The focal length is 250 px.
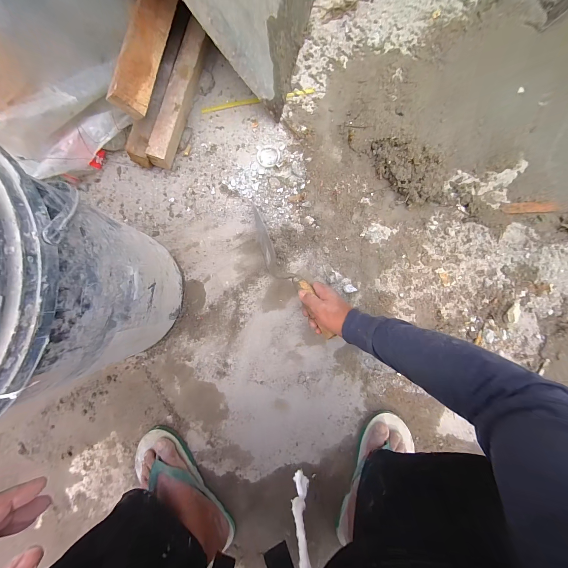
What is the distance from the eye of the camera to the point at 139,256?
0.389 m

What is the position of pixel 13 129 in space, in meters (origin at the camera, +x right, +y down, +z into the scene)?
(-0.471, -0.270, 0.438)

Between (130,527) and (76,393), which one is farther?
(76,393)

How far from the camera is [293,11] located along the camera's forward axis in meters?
0.524

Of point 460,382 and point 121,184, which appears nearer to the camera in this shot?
point 460,382

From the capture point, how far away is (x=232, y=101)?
0.567 meters

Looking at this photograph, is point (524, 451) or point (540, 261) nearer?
point (524, 451)

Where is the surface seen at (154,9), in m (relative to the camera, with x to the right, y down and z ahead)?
(-0.225, -0.477, 0.437)

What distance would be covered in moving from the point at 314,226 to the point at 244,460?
20.71 inches

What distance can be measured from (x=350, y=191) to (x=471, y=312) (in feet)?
1.187

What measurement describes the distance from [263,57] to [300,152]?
0.602 ft

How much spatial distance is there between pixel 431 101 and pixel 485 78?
0.120m

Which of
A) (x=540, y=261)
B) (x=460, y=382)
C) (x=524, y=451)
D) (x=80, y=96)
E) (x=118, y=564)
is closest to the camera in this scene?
(x=524, y=451)

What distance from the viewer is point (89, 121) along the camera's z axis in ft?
1.614

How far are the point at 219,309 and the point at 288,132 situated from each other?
0.420 m

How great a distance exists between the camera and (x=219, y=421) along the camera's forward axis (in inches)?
21.44

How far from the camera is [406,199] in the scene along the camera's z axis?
53.3 cm

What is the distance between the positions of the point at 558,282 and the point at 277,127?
0.673 meters

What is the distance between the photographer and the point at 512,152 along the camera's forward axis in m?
0.544

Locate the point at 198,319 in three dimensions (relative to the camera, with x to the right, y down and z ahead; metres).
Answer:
(-0.187, 0.077, 0.550)

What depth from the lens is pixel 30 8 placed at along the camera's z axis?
349 millimetres

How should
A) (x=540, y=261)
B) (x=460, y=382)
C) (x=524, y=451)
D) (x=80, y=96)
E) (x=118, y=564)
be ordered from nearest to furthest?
(x=524, y=451) → (x=460, y=382) → (x=118, y=564) → (x=80, y=96) → (x=540, y=261)

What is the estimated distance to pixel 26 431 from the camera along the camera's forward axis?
54.7cm
